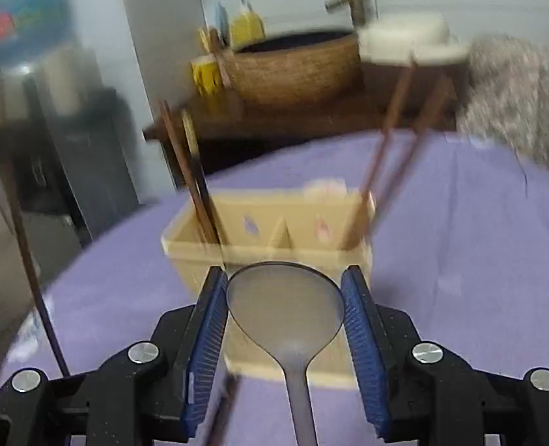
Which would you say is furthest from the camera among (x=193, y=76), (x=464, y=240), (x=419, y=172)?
(x=193, y=76)

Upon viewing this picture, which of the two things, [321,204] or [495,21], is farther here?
[495,21]

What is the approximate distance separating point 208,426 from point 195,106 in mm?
971

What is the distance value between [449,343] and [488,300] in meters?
0.067

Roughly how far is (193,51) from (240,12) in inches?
8.00

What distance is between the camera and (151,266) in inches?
20.32

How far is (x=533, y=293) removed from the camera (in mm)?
347

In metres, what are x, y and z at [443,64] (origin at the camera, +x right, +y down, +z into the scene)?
(0.326, -0.298, 0.674)

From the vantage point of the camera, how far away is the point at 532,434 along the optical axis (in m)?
0.053

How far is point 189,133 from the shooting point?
0.305 metres

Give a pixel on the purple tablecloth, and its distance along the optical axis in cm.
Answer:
(510,250), 40.3 cm

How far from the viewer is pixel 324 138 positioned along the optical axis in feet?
2.869

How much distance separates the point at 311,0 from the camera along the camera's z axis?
1.116m

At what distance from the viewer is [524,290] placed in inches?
13.96

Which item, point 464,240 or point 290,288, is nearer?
point 290,288

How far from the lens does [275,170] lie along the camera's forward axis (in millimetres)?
659

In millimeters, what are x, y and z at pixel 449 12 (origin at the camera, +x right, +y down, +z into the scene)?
(527, -620, 999)

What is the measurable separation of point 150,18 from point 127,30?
0.335 ft
